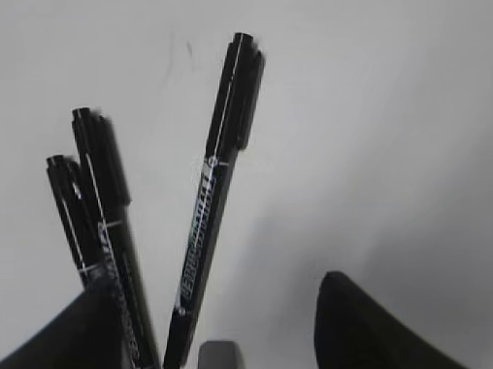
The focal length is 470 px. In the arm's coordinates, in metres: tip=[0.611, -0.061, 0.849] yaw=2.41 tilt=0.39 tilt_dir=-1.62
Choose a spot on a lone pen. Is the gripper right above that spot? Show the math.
Lone pen: at (208, 200)
Where the gripper would land: (260, 256)
Gap right in the image ≈ -0.020 m
Gap up in the image ≈ 0.022 m
Image right, in the arm's axes = (cos(yaw), sin(yaw)) = (cos(2.41), sin(2.41)) = (-0.744, 0.668)
Image up, in the arm's axes = (-sin(yaw), cos(yaw)) = (-0.668, -0.744)
Move = gap right · image right + gap up · image up = -0.020 · (-0.744, 0.668) + 0.022 · (-0.668, -0.744) = (0.000, -0.030) m
New position = tip + move = (0.611, -0.061) + (0.000, -0.030) = (0.611, -0.091) m
Length of the move = √(0.000² + (-0.030)²) = 0.030 m
Lined up (within 0.02 m)? 0.030 ≥ 0.02, so no
